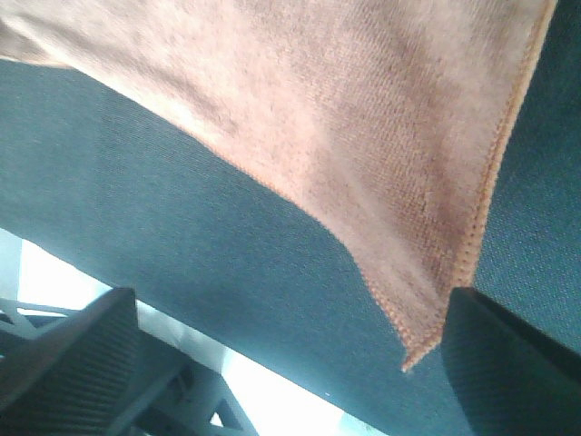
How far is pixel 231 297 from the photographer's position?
13.15 inches

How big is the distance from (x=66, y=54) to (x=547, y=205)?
0.975ft

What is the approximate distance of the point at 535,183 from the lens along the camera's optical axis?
23.1 cm

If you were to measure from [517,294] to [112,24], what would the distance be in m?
0.28

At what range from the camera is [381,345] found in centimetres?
30.2

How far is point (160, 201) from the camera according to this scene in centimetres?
32.4

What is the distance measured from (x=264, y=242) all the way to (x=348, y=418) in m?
0.16

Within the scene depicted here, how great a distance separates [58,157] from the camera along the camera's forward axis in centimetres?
34.3

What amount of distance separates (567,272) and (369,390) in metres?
0.15

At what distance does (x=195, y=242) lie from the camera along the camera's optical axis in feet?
1.07

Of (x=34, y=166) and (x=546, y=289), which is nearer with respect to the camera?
(x=546, y=289)

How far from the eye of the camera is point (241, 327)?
1.119ft

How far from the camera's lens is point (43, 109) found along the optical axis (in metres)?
0.33

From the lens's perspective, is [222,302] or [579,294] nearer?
[579,294]

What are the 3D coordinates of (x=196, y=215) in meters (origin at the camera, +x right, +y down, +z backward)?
(-0.066, 0.009, -0.317)

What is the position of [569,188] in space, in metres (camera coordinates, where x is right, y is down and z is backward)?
(0.137, -0.007, -0.226)

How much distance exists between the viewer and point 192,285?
0.34m

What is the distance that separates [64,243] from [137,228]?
0.269ft

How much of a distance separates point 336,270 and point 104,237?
0.616ft

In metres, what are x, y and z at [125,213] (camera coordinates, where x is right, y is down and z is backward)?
(-0.123, 0.009, -0.341)
